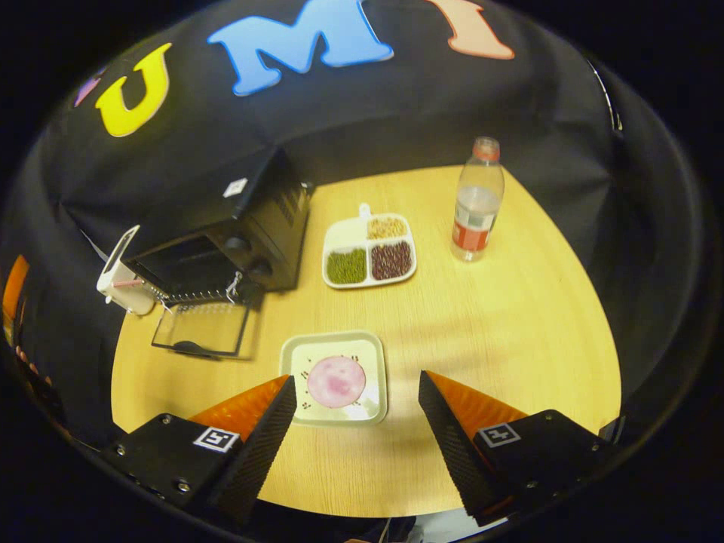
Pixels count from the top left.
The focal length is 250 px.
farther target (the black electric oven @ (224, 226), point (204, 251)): Point (204, 251)
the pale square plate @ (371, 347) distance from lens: 31.6 cm
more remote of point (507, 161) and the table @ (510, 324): Point (507, 161)
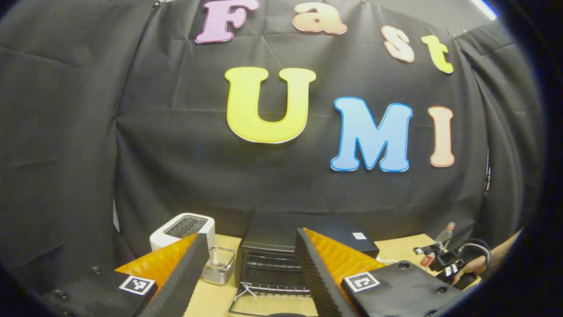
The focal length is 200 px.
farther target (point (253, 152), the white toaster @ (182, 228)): Point (253, 152)
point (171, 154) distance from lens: 70.3 cm
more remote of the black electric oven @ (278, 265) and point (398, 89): Point (398, 89)
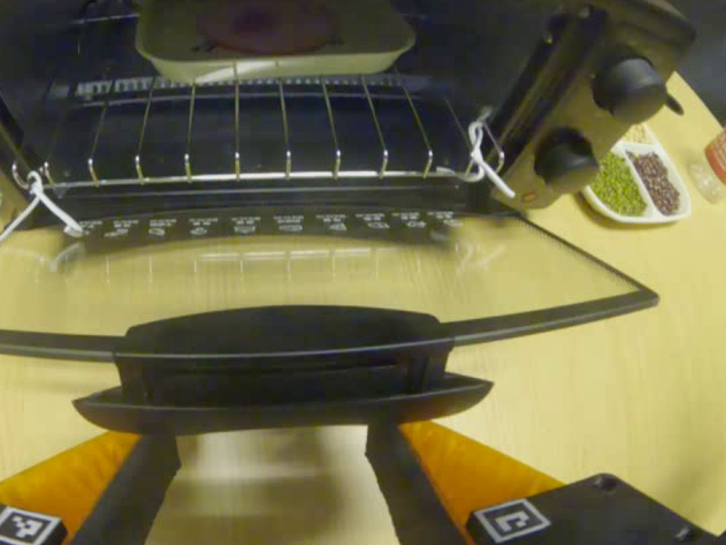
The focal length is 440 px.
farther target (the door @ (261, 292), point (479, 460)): The door @ (261, 292)
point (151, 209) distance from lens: 23.2 cm
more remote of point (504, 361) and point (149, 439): Point (504, 361)
